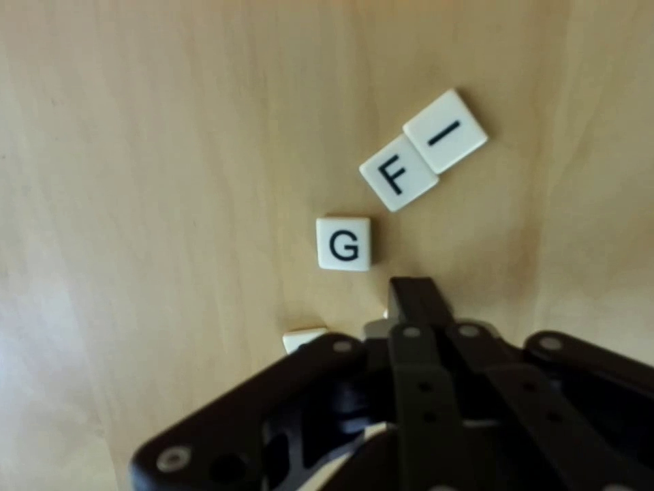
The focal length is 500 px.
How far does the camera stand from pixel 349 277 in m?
0.18

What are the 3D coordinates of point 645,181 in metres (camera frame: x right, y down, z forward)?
(0.091, -0.018, 0.144)

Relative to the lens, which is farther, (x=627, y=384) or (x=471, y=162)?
(x=471, y=162)

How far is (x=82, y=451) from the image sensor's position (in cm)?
25.7

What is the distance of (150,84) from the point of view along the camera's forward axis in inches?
6.84

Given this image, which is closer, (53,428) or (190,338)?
(190,338)

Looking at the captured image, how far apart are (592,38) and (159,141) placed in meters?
0.14

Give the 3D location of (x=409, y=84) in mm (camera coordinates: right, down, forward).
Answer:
(25, -49, 151)

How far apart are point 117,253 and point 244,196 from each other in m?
0.07

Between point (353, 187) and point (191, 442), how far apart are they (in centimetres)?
10.1

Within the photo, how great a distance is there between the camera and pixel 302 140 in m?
0.17

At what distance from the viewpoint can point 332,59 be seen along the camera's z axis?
155mm

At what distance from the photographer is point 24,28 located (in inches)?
7.06

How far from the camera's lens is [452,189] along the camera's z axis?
15.9 centimetres

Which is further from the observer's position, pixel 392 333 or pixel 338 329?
pixel 338 329

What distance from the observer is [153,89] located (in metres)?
0.17

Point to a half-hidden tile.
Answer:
(303, 338)
